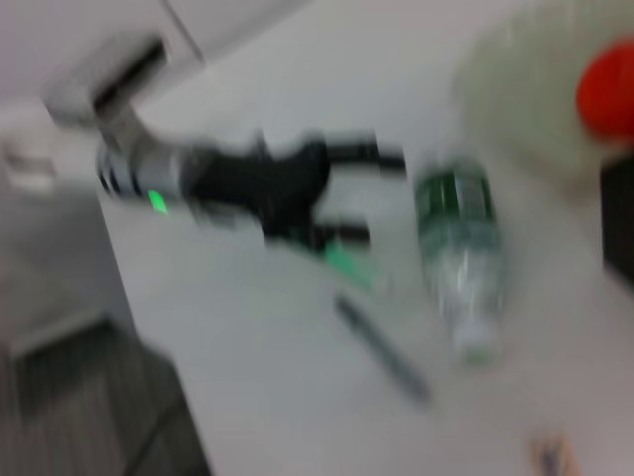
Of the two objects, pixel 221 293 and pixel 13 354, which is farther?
pixel 13 354

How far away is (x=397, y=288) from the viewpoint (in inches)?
19.15

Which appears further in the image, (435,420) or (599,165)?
(599,165)

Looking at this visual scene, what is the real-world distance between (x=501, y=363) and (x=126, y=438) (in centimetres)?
116.0

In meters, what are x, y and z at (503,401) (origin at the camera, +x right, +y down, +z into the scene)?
(0.118, 0.106, 0.398)

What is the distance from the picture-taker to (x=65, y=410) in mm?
1479

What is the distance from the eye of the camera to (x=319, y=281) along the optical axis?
520mm

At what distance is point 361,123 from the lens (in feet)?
2.094

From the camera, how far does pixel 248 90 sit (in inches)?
29.87

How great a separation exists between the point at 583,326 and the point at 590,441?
0.260 ft

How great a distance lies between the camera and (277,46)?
80.3cm

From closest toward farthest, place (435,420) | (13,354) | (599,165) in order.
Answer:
(435,420)
(599,165)
(13,354)

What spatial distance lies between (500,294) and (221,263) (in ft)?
0.896

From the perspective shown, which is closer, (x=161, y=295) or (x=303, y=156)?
(x=303, y=156)

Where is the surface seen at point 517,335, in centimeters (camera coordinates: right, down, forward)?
(13.6, 6.7, 42.3)

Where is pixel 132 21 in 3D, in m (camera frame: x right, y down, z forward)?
(-0.243, -0.276, 0.768)

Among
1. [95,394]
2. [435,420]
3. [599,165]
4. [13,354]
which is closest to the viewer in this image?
[435,420]

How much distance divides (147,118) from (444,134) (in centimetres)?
42.2

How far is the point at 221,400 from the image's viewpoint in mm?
482

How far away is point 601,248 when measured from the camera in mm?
442

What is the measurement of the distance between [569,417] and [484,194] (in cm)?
16.5

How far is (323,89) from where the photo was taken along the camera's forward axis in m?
0.703

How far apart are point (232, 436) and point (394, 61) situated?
1.467ft
